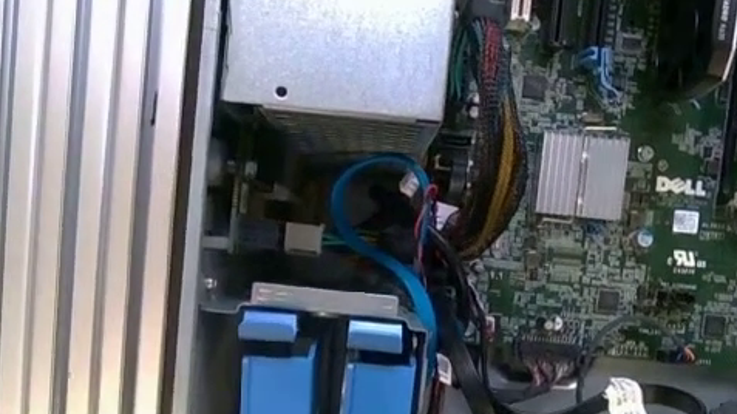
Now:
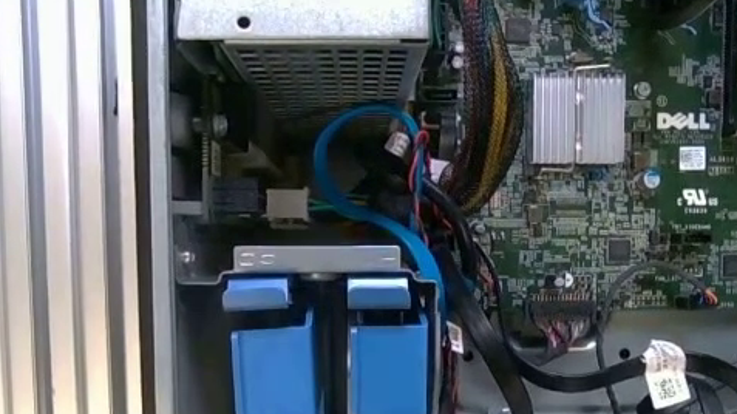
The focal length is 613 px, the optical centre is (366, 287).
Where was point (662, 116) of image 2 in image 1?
[661, 180]
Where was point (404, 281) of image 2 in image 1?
[398, 328]
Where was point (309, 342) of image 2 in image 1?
[310, 371]
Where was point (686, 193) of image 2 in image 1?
[677, 254]
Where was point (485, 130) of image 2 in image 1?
[490, 189]
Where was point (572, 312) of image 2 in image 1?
[558, 354]
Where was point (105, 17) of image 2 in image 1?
[153, 34]
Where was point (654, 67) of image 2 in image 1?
[659, 133]
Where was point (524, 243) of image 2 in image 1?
[520, 285]
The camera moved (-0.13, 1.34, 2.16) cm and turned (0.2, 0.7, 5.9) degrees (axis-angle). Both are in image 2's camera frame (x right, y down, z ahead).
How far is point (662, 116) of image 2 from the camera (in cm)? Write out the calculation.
Match in image 1: (661, 180)
Lens distortion: small
With the camera's turn undone = (661, 180) rotated by (-0.2, -0.7, -5.9) degrees = (639, 154)
Disparity in y = 154 - 116 = 38 px
Pixels from centre = 154 - 287 = -133 px
Depth = (focal length · move down - pixels from centre · move ahead) / disparity = (613 · 1.34 - (-133) · 2.16) / 38 = (821.42 - (-287.28)) / 38 = 1108.7 / 38 = 29.2 cm
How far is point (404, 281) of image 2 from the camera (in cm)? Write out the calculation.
Match in image 1: (398, 328)
Lens distortion: small
With the camera's turn undone = (398, 328) rotated by (-0.2, -0.7, -5.9) degrees = (395, 327)
Disparity in y = 327 - 281 = 46 px
Pixels from centre = 327 - 287 = 40 px
Depth = (focal length · move down - pixels from centre · move ahead) / disparity = (613 · 1.34 - 40 · 2.16) / 46 = (821.42 - 86.4) / 46 = 735.02 / 46 = 16.0 cm
